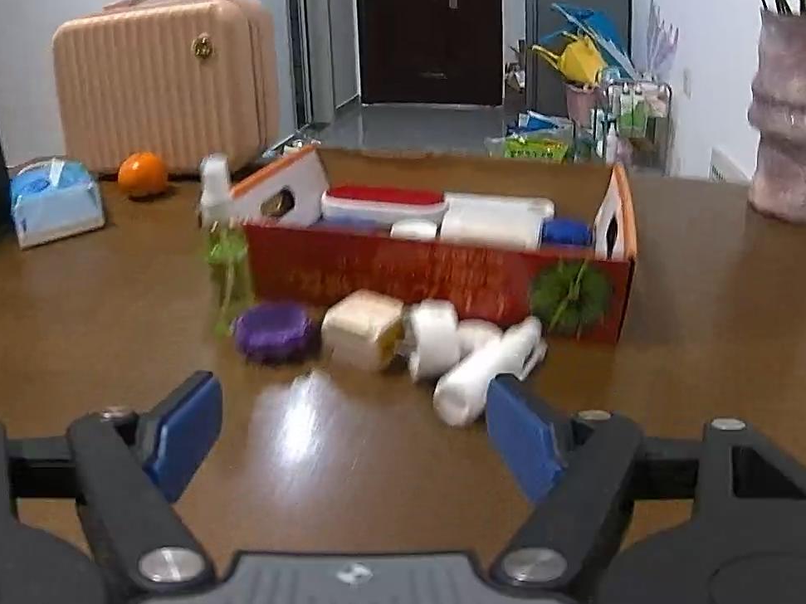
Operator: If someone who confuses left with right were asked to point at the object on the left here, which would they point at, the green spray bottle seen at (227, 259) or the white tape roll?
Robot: the white tape roll
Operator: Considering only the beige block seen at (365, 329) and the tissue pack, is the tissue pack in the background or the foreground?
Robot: the background
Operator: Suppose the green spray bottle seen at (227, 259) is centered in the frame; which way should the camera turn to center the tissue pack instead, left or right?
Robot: left
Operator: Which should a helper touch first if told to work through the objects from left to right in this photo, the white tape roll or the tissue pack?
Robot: the tissue pack
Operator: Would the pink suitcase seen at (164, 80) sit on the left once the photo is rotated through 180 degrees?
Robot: no
